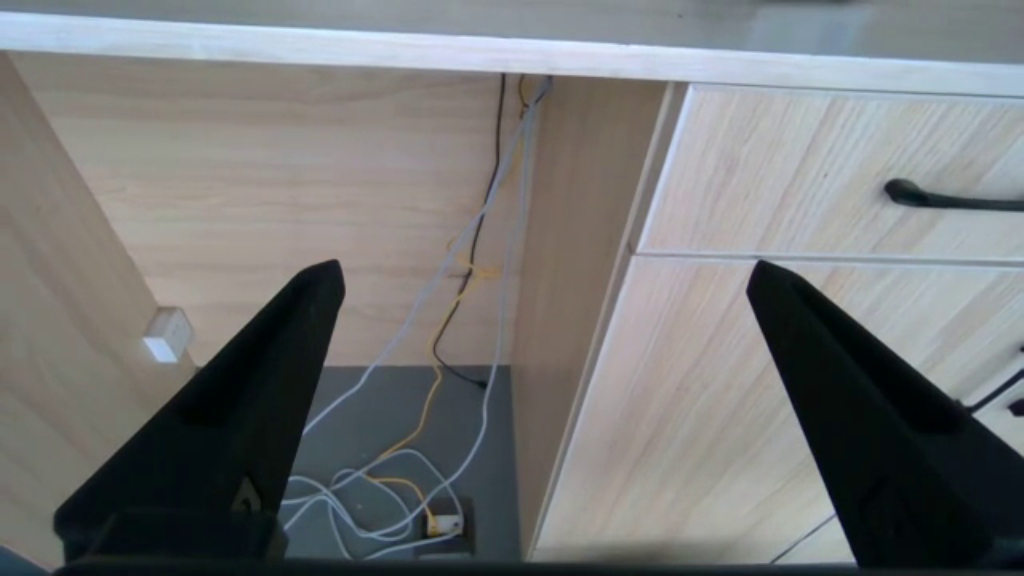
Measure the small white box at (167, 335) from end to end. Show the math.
True size ≈ 10.8 cm
Edge pixels: (155, 358), (182, 311)
Size in the image = √((182 - 155)² + (358 - 311)²) = 54 px
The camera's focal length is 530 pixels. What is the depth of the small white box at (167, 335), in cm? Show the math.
Distance = focal length × true size / size in the image = 530 × 10.8 / 54 = 106.0 cm
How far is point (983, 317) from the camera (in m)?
0.508
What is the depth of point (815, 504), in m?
0.802
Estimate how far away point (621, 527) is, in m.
0.821
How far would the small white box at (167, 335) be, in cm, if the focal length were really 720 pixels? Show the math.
Distance = focal length × true size / size in the image = 720 × 10.8 / 54 = 144.0 cm
